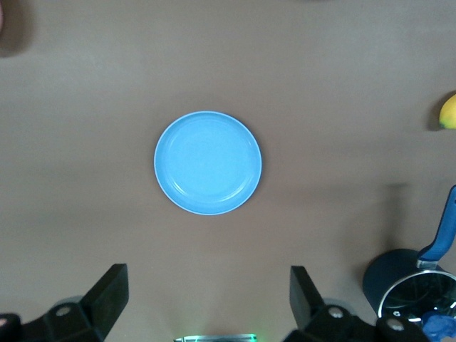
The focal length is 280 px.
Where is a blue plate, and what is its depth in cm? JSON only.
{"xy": [208, 156], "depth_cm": 52.5}
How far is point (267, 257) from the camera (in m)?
0.589
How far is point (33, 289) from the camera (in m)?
0.620
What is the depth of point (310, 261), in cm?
59.0
